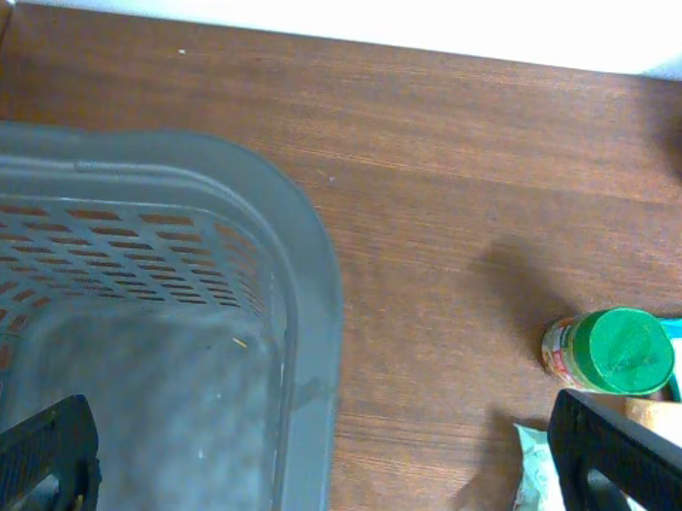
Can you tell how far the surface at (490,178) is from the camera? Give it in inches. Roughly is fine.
Roughly 19in from the viewpoint.

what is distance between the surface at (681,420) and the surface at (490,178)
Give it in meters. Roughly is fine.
0.27m

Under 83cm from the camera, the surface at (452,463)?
yes

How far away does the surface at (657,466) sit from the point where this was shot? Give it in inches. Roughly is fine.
It's about 3in away.

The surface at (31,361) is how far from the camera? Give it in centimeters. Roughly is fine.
Somewhere near 39cm.

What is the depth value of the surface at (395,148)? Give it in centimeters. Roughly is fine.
It's about 49cm away.

